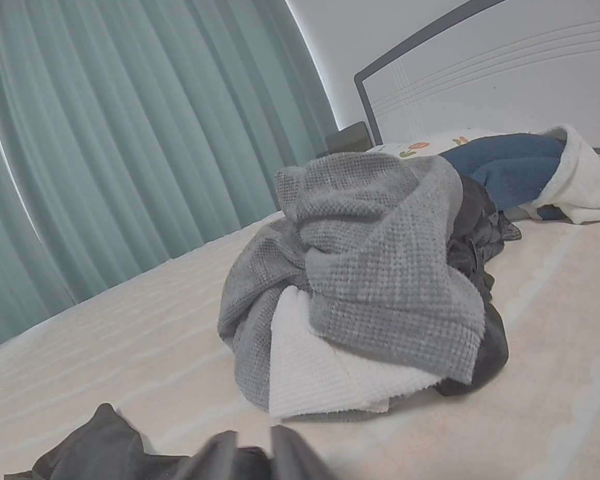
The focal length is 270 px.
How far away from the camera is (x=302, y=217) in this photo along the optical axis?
0.193 m

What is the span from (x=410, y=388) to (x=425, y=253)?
0.191 feet

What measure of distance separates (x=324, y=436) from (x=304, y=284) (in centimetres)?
10.8

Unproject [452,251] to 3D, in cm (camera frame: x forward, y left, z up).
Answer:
(20.1, -12.0, -0.5)

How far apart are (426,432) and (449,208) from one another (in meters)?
0.128

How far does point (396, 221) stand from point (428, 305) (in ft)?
0.146

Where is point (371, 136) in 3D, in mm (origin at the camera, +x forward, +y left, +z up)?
(1252, -339, 488)

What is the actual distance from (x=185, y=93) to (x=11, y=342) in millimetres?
1397

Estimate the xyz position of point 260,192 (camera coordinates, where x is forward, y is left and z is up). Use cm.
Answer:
(139.0, 20.1, 24.7)

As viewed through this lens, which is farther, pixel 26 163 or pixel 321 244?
pixel 26 163

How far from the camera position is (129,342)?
1.015 ft

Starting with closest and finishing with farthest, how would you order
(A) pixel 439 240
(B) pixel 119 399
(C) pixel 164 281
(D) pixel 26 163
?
(A) pixel 439 240
(B) pixel 119 399
(C) pixel 164 281
(D) pixel 26 163

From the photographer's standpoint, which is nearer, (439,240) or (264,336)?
(439,240)

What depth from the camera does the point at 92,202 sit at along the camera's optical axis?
1.059m

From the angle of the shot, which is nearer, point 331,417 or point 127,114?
point 331,417

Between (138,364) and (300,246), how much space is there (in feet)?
0.739

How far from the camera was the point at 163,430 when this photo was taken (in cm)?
14.1

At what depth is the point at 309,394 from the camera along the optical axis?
121mm

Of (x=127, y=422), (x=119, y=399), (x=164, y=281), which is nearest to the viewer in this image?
(x=127, y=422)

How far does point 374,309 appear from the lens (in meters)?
0.110

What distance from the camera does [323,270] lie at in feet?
0.428

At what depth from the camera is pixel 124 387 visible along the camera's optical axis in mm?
202

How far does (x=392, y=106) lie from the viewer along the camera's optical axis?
103.6 cm
